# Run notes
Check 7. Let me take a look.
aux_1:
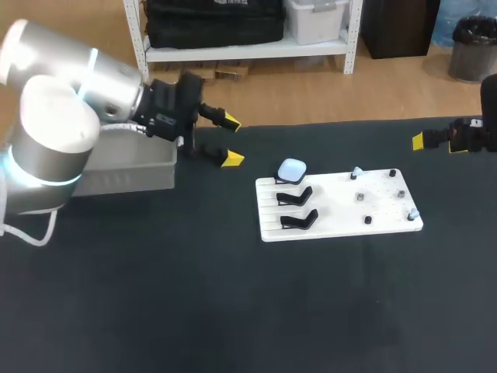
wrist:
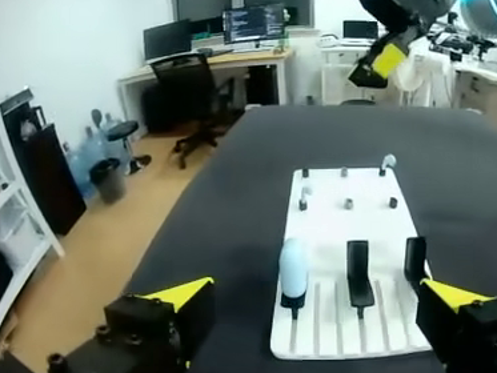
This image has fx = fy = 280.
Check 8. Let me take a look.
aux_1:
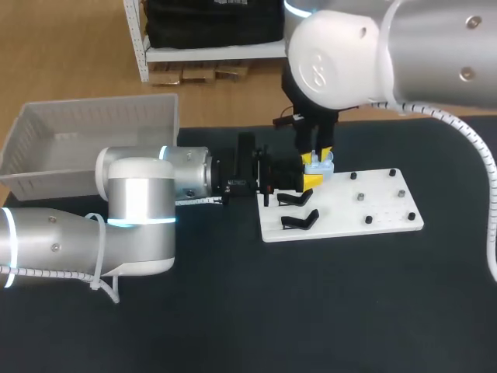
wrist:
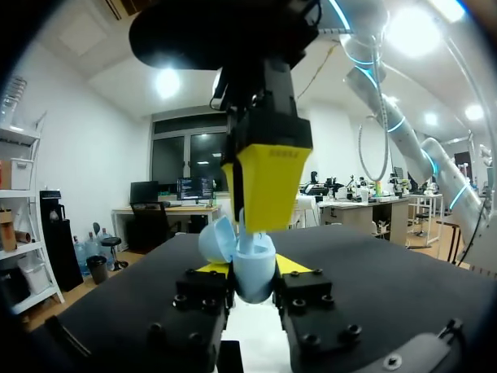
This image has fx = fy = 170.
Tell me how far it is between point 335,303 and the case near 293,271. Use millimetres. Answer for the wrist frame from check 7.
54 mm

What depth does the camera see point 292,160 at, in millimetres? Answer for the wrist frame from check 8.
61 mm

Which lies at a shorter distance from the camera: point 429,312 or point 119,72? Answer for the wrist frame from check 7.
point 429,312

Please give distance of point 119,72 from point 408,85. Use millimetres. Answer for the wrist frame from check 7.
2478 mm

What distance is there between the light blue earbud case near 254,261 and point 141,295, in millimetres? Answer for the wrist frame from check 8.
257 mm

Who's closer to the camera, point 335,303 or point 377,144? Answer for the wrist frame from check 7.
point 335,303

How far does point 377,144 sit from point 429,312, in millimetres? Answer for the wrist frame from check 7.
461 mm

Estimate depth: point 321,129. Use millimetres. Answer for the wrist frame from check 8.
2626 mm

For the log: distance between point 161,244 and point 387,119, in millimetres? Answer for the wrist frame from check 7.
556 mm

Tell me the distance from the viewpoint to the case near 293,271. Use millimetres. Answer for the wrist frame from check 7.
226 mm

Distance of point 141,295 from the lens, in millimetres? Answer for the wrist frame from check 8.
195 mm

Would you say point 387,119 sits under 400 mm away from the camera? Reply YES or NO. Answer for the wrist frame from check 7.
NO

